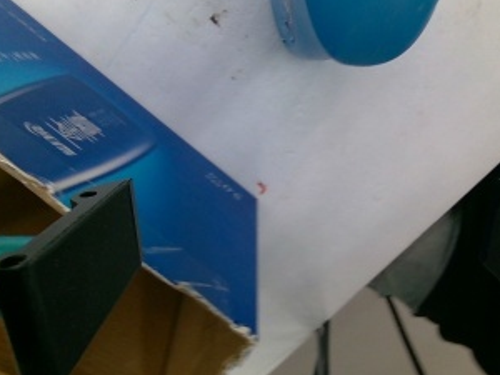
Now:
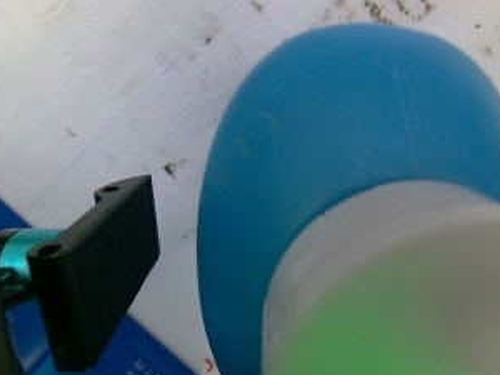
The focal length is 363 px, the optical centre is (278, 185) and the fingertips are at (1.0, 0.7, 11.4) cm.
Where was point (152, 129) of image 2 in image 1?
out of view
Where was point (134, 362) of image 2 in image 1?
[207, 172]
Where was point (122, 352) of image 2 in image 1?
[195, 166]
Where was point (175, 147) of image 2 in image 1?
out of view
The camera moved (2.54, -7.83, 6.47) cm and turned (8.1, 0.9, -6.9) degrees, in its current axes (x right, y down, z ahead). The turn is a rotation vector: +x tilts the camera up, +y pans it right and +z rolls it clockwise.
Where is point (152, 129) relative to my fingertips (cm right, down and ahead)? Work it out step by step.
In image 1: out of view, so can't triangulate
Depth by eye ≈ 20.6 cm
Right of the camera = (x - centre x) · depth / focal length = (152 - 278) · 20.6 / 363 = -7.2 cm
Down from the camera = (y - centre y) · depth / focal length = (129 - 185) · 20.6 / 363 = -3.2 cm
From the fingertips = (right, down, depth) - fingertips = (-7.2, -3.2, 20.6) - (1.0, 0.7, 11.4) = (-8.2, -3.9, 9.2) cm
Between the fingers? no
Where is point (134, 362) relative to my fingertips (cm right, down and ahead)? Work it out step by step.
In image 1: (207, 172)
Lens distortion: small
Without the rotation = (207, 172) rotated by (-8.1, -0.9, 6.9) degrees = (200, 215)
Shift in y = 215 - 362 = -147 px
Pixels from centre = 215 - 185 = 30 px
Depth = (focal length · move down - pixels from centre · move ahead) / shift = (363 · (-7.83) - 30 · 6.47) / (-147) = (-2842.29 - 194.1) / (-147) = -3036.39 / (-147) = 20.7 cm
Right of the camera ≈ -8.3 cm
Down from the camera ≈ 10.2 cm
From the fingertips = (right, down, depth) - fingertips = (-8.3, 10.2, 20.7) - (1.0, 0.7, 11.4) = (-9.3, 9.5, 9.3) cm
Between the fingers? no
